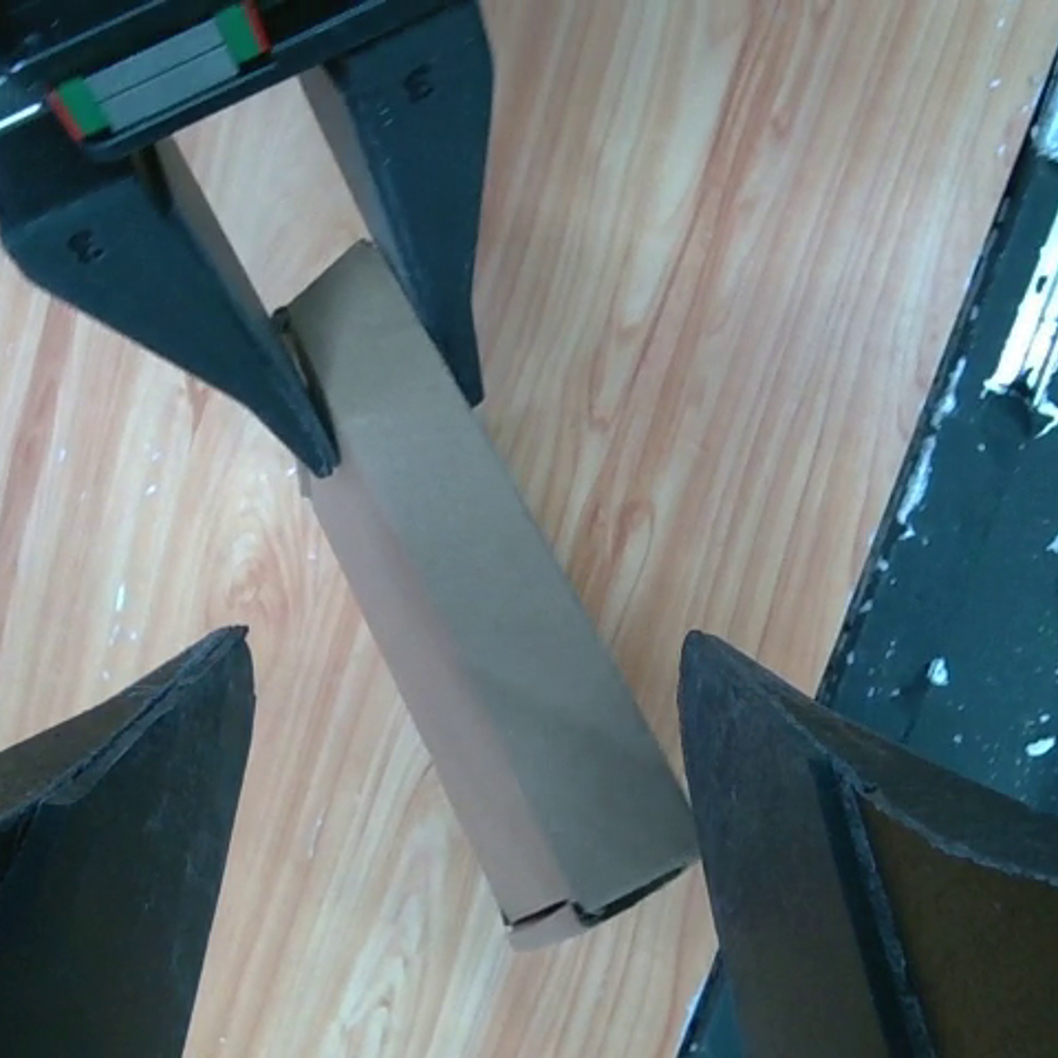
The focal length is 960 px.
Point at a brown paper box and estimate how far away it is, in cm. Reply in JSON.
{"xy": [556, 776], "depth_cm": 16.3}
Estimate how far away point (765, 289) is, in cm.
23.5
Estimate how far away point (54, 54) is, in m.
0.121
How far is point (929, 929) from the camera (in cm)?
6.9
